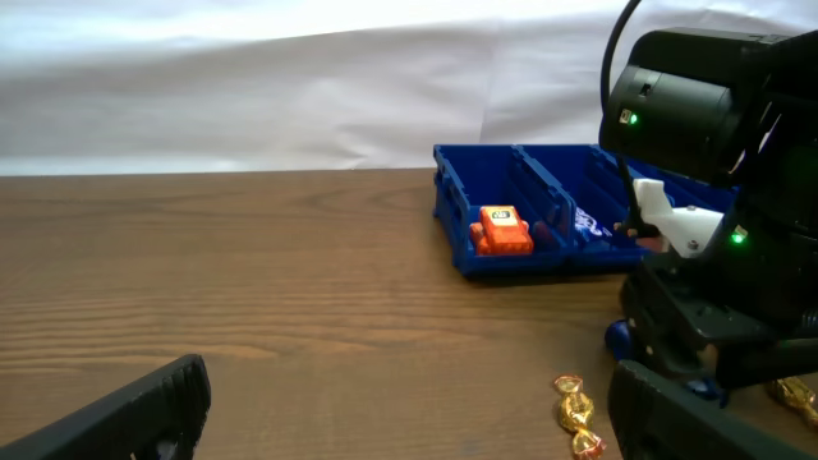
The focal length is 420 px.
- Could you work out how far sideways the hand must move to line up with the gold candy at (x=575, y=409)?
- Right: 10.7 cm
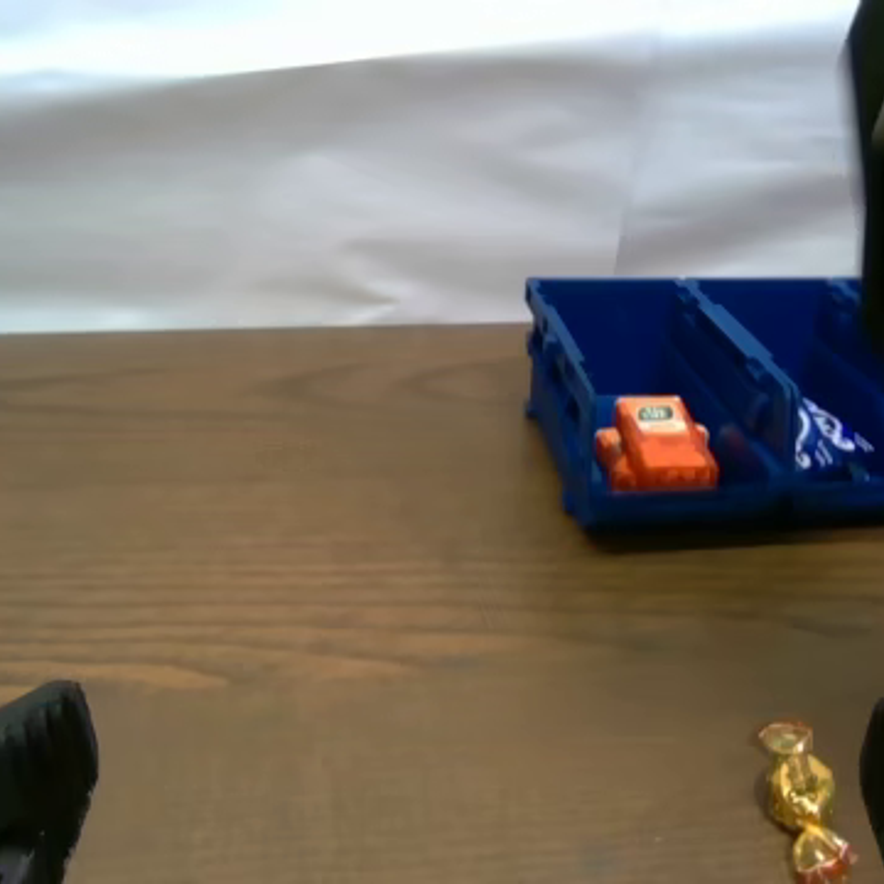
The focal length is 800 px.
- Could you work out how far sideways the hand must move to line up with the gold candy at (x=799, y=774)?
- Right: 10.8 cm
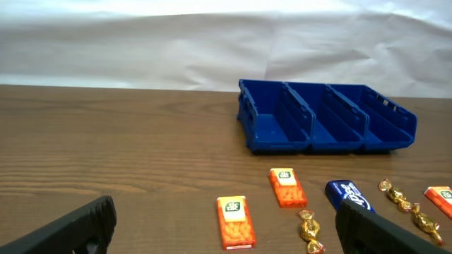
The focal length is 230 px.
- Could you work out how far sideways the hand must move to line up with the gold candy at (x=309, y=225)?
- Right: 9.9 cm
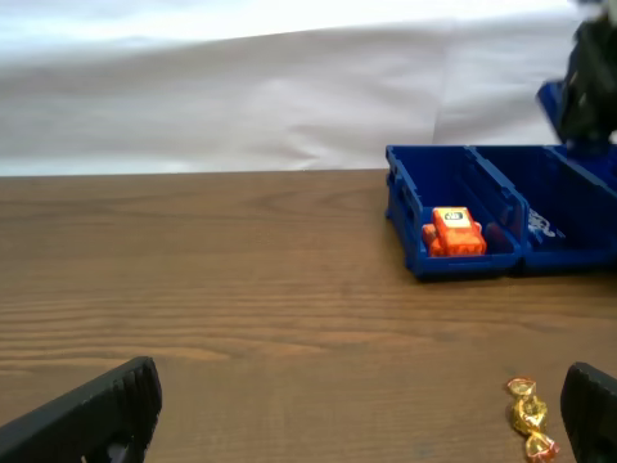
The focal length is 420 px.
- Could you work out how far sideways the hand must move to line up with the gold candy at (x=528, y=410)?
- Right: 10.8 cm
